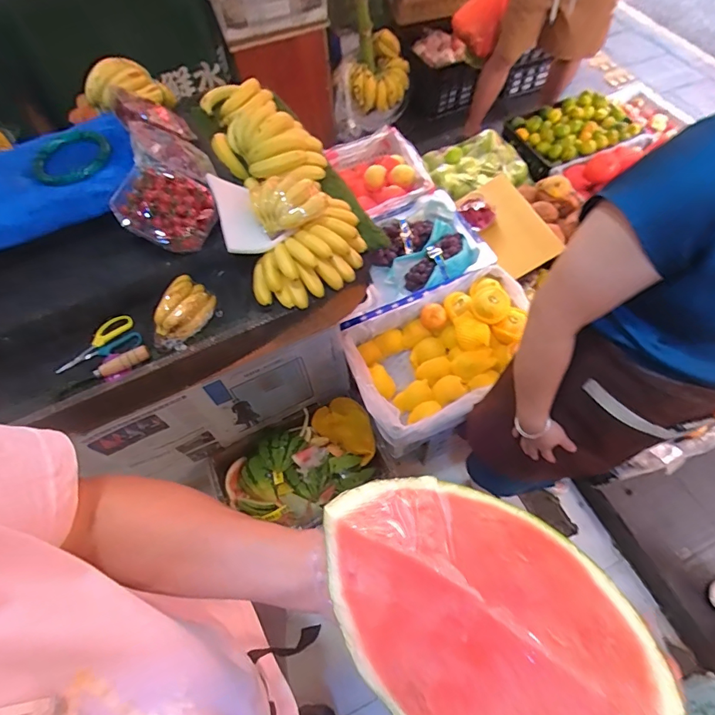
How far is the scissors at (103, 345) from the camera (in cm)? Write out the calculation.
Edge pixels: (55, 371), (141, 337)
Real span across the line of sight: about 16.5 cm
Span in pixels = sqrt((141 - 55)^2 + (371 - 337)^2) = 92 px
Focal length: about 440 px
Distance = focal length * real span / span in pixels = 440 * 16.5 / 92 = 78.9 cm
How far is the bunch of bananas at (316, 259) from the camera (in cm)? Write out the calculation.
Edge pixels: (261, 305), (356, 216)
Real span across the line of sight: about 23.2 cm
Span in pixels = sqrt((356 - 261)^2 + (305 - 216)^2) = 130 px
Distance = focal length * real span / span in pixels = 440 * 23.2 / 130 = 78.5 cm
